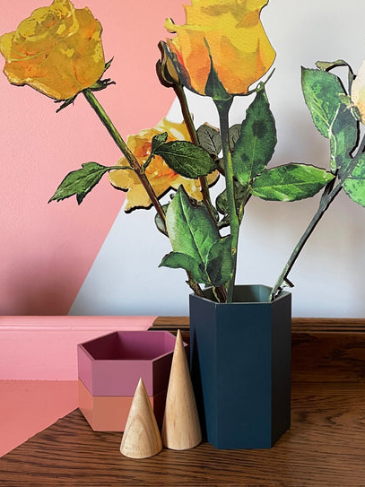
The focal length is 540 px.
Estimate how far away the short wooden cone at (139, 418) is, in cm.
59.3
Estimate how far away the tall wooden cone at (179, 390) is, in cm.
61.1
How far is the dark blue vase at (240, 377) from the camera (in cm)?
59.7
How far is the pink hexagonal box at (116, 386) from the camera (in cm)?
64.5
